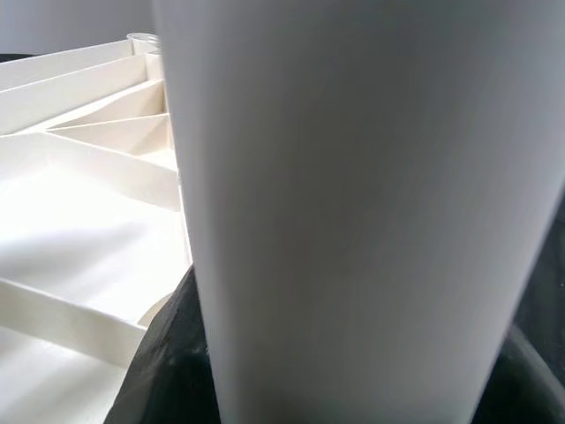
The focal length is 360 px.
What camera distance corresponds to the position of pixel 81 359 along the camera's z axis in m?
0.155

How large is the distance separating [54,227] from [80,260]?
0.041 meters

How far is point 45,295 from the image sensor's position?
0.152 meters

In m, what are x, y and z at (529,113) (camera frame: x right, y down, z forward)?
(0.030, -0.012, 0.044)

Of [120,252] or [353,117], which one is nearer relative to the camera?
[353,117]

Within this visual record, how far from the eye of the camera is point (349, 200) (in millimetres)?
47

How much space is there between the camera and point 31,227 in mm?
218

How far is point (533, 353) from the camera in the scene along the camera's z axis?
0.061 metres

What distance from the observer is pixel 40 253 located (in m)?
0.198

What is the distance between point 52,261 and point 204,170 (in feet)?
0.608

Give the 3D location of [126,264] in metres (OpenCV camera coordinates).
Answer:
(-0.089, 0.032, 0.203)

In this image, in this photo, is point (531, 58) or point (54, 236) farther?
point (54, 236)

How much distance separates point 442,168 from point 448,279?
0.056ft

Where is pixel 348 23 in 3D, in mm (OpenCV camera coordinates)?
(7, -20, 39)

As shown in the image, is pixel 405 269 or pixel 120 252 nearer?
pixel 405 269

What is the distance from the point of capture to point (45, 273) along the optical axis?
0.184m

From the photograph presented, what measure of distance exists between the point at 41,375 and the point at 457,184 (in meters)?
0.170

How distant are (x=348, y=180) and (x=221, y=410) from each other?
47 millimetres

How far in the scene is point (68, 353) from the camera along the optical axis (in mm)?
156

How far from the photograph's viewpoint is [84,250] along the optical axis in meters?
0.210
